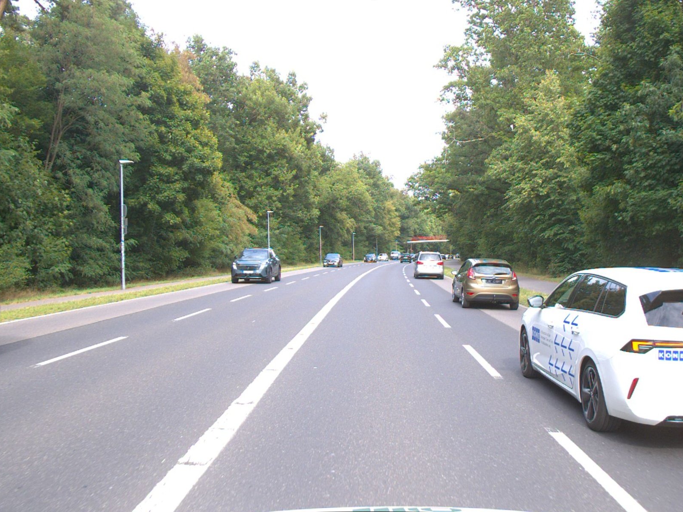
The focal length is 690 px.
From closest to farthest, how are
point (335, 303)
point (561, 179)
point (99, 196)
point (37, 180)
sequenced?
1. point (335, 303)
2. point (37, 180)
3. point (99, 196)
4. point (561, 179)

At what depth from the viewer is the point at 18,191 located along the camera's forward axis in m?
26.0

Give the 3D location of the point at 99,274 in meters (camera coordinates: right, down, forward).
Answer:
(-11.70, 0.83, 33.92)

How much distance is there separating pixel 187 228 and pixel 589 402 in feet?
144

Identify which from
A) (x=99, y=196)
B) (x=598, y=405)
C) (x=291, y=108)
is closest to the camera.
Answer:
(x=598, y=405)

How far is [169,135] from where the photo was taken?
38323 mm

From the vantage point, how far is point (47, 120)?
3203 centimetres

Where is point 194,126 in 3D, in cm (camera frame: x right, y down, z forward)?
(-856, -721, 4043)

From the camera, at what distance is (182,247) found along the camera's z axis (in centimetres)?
4826

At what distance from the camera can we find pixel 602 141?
87.3 ft

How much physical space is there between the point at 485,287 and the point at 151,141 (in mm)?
22789

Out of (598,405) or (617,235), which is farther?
(617,235)

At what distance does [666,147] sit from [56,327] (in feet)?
67.9

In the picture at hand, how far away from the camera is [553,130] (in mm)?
42301

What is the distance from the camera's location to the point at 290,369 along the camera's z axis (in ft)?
30.6

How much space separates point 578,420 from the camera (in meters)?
6.58

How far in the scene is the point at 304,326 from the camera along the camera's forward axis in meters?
14.8

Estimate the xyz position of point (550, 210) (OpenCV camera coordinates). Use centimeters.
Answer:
(1260, -260, 4098)

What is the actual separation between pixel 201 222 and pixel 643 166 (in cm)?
3083

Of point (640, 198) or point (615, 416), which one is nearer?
point (615, 416)

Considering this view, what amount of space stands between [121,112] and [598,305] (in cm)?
3114

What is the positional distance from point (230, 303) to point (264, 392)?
1327 cm

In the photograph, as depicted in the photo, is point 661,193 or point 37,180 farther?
point 37,180
